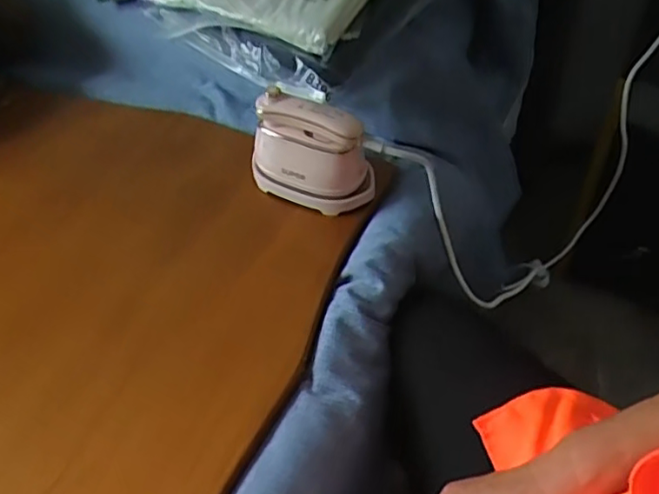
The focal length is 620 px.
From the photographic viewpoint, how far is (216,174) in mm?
778

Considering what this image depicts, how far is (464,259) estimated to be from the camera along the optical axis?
756 millimetres

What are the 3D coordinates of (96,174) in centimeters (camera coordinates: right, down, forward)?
(-29.3, -9.1, 78.1)

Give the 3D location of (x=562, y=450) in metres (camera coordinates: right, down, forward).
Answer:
(0.151, 0.132, 0.404)

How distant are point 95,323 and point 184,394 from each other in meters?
0.135

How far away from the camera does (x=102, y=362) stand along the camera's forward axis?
24.33 inches

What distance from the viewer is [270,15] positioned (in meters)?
0.810

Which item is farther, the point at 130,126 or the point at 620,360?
the point at 620,360

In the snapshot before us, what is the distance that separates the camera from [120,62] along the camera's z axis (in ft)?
3.305

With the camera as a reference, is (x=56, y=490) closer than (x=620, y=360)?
Yes

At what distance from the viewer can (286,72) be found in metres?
0.804

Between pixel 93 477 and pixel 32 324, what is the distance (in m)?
0.195

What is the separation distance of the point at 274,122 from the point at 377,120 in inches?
5.68

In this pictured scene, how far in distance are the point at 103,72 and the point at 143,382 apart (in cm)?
63.8

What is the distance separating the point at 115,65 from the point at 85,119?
0.203 meters

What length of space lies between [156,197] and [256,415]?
12.01 inches

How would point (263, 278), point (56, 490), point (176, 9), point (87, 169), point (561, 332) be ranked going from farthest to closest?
point (561, 332) > point (176, 9) > point (87, 169) > point (263, 278) > point (56, 490)

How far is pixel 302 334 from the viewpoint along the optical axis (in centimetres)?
64.2

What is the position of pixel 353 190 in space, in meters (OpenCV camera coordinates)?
(0.028, -0.066, 0.722)

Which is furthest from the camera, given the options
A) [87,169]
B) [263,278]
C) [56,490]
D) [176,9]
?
[176,9]

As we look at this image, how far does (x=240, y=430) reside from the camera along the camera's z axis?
56.5cm

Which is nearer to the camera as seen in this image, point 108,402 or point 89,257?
point 108,402

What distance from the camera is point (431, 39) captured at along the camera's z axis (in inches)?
31.79
